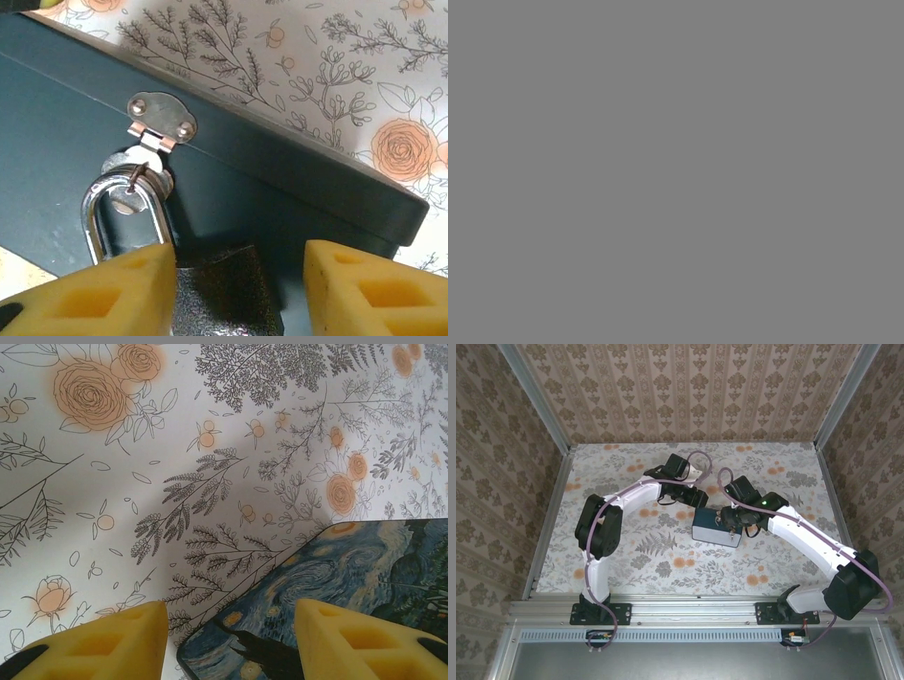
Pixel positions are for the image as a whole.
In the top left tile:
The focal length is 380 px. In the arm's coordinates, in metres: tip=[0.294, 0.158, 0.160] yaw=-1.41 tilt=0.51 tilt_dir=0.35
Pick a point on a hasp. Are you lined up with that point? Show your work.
Hasp: at (161, 119)
Going straight down, the gripper lands at: (243, 246)
Gap right in the picture ≈ -0.025 m
Gap up in the picture ≈ 0.035 m
Picture right, in the arm's axes = (cos(yaw), sin(yaw)) = (cos(-1.41), sin(-1.41)) = (0.160, -0.987)
Picture up, in the arm's axes = (-sin(yaw), cos(yaw)) = (0.987, 0.160)
Move = gap right · picture right + gap up · picture up = -0.025 · (0.160, -0.987) + 0.035 · (0.987, 0.160) = (0.031, 0.030) m
New position = tip + move = (0.294, 0.158) + (0.031, 0.030) = (0.325, 0.188) m
Length of the move = √(0.031² + 0.030²) = 0.043 m
Lined up (within 0.02 m)? 0.043 ≥ 0.02, so no
